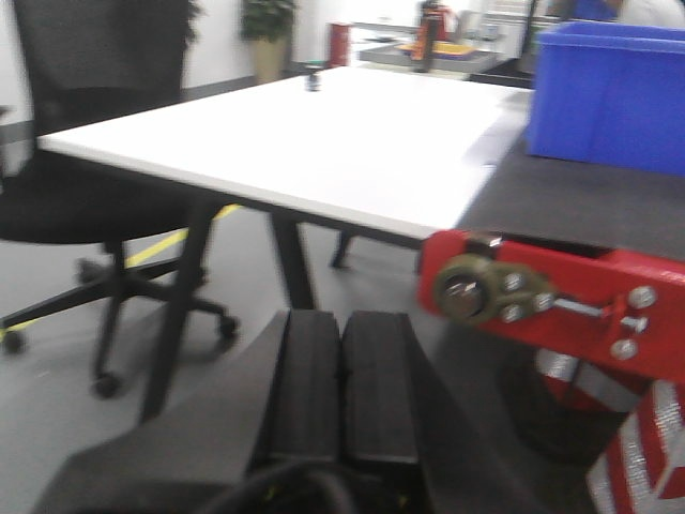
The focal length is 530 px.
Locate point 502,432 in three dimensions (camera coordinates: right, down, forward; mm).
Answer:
(437, 503, 1347)

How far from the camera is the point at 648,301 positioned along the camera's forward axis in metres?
0.44

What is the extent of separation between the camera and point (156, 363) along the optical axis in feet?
3.68

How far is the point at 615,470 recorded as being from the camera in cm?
109.0

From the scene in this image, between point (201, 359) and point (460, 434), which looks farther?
point (201, 359)

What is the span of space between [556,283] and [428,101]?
3.221 ft

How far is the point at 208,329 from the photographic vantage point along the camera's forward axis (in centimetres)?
162.8

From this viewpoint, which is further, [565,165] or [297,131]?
[297,131]

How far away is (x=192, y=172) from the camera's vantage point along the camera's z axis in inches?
30.75

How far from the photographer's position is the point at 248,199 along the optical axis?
0.74 meters

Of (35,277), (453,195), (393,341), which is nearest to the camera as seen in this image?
(393,341)

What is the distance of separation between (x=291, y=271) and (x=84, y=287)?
0.93 meters

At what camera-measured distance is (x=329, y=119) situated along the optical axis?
3.760 ft

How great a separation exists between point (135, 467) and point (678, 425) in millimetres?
1099

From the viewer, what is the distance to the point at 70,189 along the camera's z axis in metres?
1.30

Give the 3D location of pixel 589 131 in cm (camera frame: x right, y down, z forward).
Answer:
(35.9, -14.2, 73.7)

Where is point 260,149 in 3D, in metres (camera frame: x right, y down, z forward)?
(-0.120, -0.145, 0.909)

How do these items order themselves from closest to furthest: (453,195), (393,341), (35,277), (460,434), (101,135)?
1. (460,434)
2. (393,341)
3. (453,195)
4. (101,135)
5. (35,277)

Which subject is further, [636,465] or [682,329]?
[636,465]

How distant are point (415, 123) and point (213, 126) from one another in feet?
1.38

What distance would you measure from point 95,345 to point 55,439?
352 mm

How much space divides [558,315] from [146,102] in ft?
4.08

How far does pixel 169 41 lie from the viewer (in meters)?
1.43
